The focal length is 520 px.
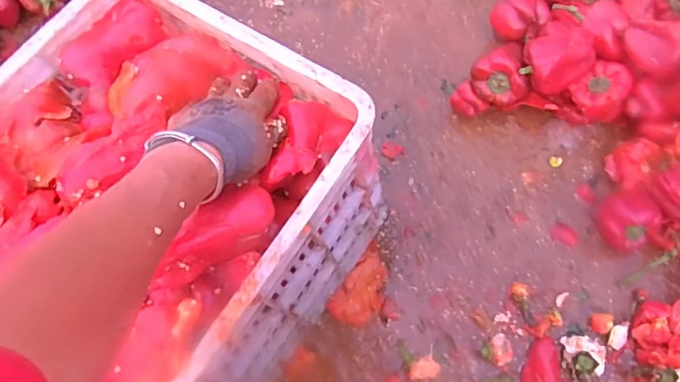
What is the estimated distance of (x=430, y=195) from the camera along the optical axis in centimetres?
77.5

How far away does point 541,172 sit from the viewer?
2.474 feet

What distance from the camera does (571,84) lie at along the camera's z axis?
27.73 inches

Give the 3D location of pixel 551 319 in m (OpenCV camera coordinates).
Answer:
(0.291, 0.177, 0.672)

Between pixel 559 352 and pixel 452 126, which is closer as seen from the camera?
pixel 559 352

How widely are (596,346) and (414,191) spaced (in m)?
0.333

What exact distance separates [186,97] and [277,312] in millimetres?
238

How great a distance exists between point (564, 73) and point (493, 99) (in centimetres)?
10.6

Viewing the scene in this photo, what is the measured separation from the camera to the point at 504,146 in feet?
2.553

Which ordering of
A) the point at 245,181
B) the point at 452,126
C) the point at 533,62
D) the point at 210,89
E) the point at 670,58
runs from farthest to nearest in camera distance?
the point at 452,126, the point at 533,62, the point at 670,58, the point at 210,89, the point at 245,181

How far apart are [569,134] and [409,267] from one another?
1.065 feet

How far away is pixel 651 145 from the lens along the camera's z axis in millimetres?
669

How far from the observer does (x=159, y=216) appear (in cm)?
33.9

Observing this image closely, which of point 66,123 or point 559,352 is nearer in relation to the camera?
point 66,123

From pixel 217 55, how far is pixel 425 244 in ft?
1.235

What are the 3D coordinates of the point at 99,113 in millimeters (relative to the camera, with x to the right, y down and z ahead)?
(-242, -79, 566)

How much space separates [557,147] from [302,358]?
0.489 m

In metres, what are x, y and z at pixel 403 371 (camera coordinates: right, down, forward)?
(0.088, 0.244, 0.684)

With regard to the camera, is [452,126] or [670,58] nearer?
[670,58]

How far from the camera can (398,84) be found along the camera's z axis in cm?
85.3

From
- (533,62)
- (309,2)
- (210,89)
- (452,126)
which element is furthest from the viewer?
(309,2)

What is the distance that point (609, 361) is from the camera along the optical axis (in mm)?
652

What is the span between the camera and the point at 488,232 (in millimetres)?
735
